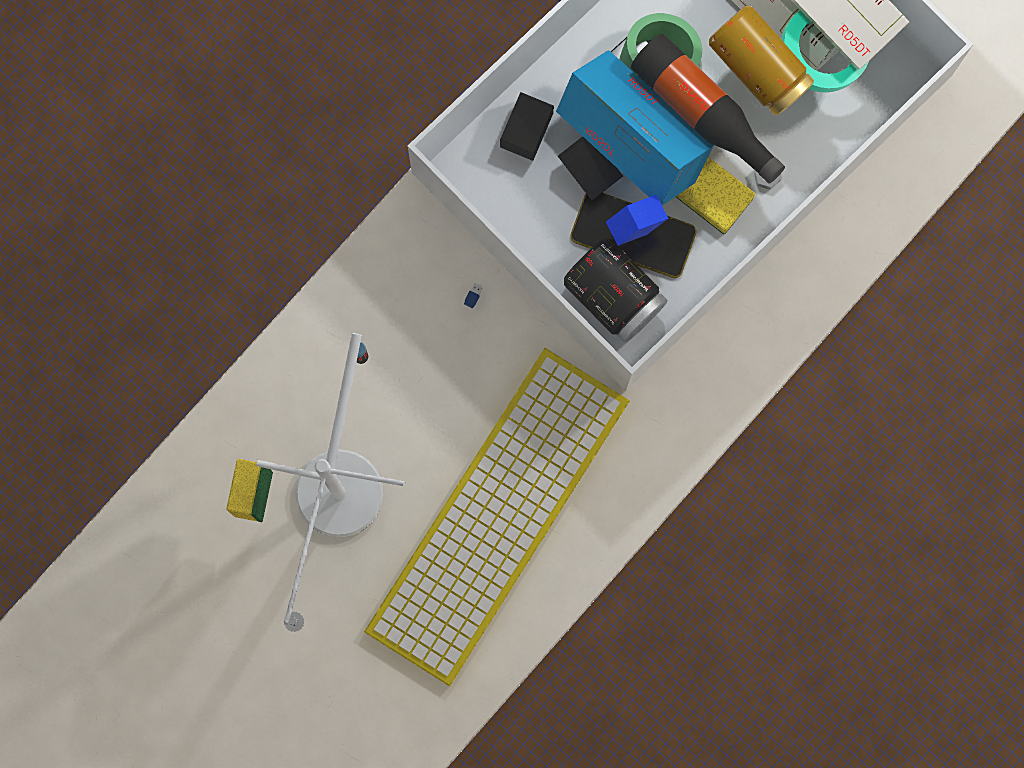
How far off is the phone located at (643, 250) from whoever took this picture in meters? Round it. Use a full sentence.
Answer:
In this image, the depth of the phone located at (643, 250) is roughly 3.6 m.
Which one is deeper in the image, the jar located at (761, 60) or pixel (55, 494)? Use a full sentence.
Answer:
Comparing how far pixel (55, 494) and the jar located at (761, 60) are from the camera, the farther is pixel (55, 494).
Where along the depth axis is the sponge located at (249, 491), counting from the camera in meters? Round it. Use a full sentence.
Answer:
Seen from the camera, the sponge located at (249, 491) lies at a depth of 3.4 m.
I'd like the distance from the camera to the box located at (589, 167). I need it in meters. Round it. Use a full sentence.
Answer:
From the look of it, the box located at (589, 167) is 3.6 m from the camera.
